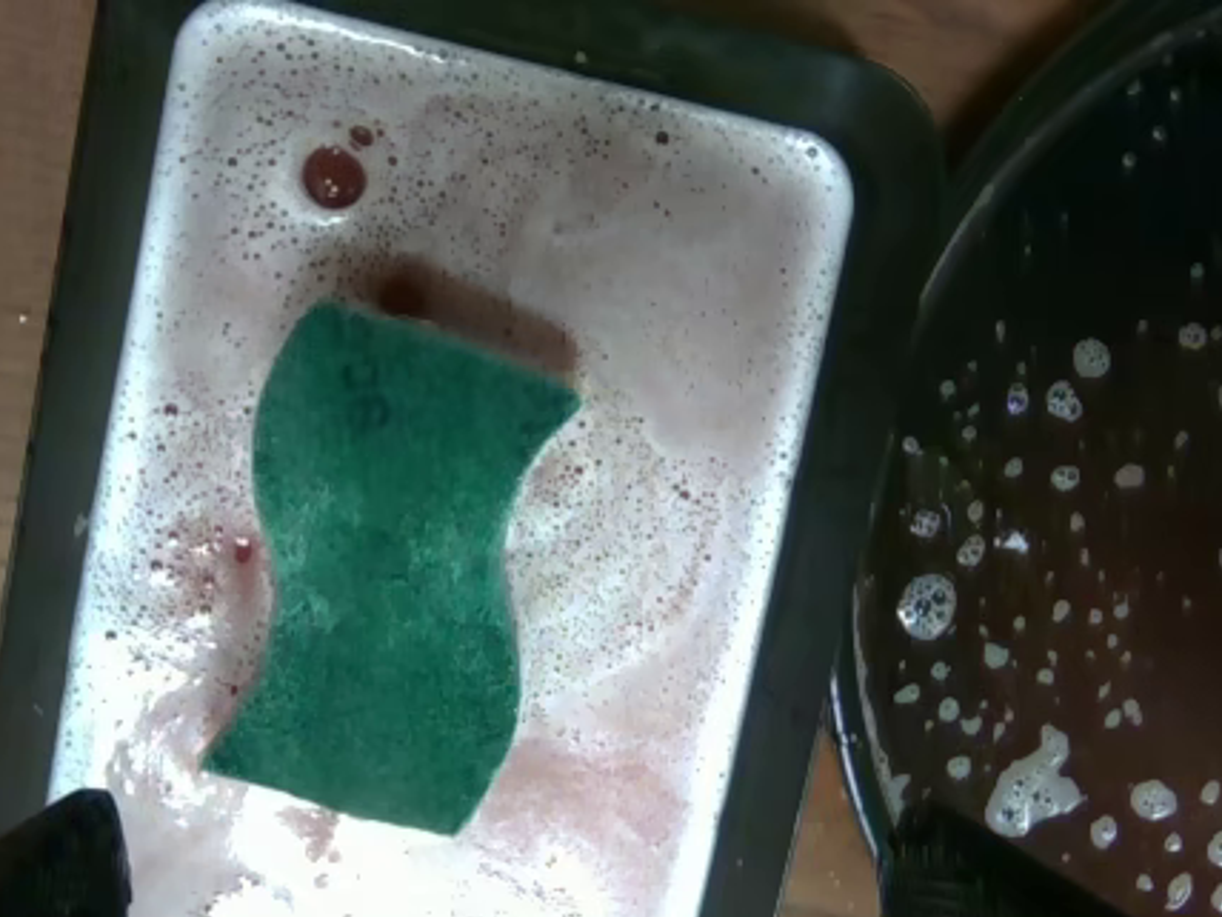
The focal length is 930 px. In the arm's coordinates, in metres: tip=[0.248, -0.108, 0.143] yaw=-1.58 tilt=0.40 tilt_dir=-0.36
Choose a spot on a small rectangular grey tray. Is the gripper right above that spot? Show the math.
Small rectangular grey tray: pixel (44, 515)
Going straight down, the gripper lands at: (424, 615)
Error right in the picture ≈ -0.092 m
Error up in the picture ≈ 0.021 m
Picture right, in the arm's axes = (cos(yaw), sin(yaw)) = (cos(-1.58), sin(-1.58)) = (-0.009, -1.000)
Picture up, in the arm's axes = (-sin(yaw), cos(yaw)) = (1.000, -0.009)
Move = error right × picture right + error up × picture up = -0.092 × (-0.009, -1.000) + 0.021 × (1.000, -0.009) = (0.022, 0.092) m
Goal = tip + move = (0.248, -0.108) + (0.022, 0.092) = (0.270, -0.016) m
Distance to move = √(0.022² + 0.092²) = 0.095 m
Lined up (within 0.02 m)? 0.095 ≥ 0.02, so no
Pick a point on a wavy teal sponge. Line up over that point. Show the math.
Wavy teal sponge: pixel (398, 575)
Going straight down, the gripper lands at: (424, 615)
Error right in the picture ≈ -0.006 m
Error up in the picture ≈ 0.009 m
Picture right, in the arm's axes = (cos(yaw), sin(yaw)) = (cos(-1.58), sin(-1.58)) = (-0.009, -1.000)
Picture up, in the arm's axes = (-sin(yaw), cos(yaw)) = (1.000, -0.009)
Move = error right × picture right + error up × picture up = -0.006 × (-0.009, -1.000) + 0.009 × (1.000, -0.009) = (0.009, 0.006) m
Goal = tip + move = (0.248, -0.108) + (0.009, 0.006) = (0.257, -0.102) m
Distance to move = √(0.009² + 0.006²) = 0.011 m
Lined up before moving (within 0.02 m)? 0.011 < 0.02, so yes
